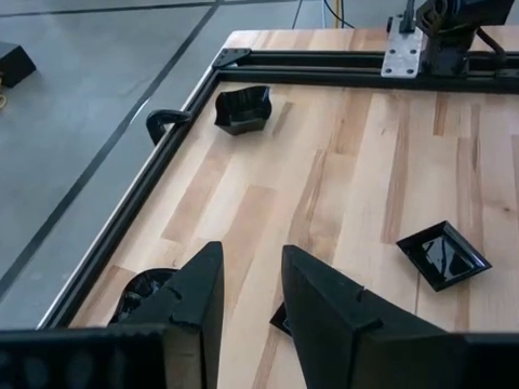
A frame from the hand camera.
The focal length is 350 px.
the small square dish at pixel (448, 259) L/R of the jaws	right
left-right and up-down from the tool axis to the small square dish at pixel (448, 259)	right 0.219 meters, down 0.126 meters
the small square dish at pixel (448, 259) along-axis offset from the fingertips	0.217 meters
